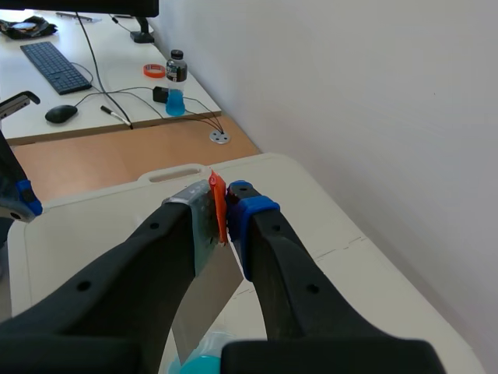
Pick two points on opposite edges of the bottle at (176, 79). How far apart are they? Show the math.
Actual size ≈ 22.5 cm
Edge pixels: (176, 50), (176, 115)
Apparent size = 115 − 50 = 65 px
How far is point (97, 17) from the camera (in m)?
1.559
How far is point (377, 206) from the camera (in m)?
0.707
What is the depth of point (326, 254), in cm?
53.1
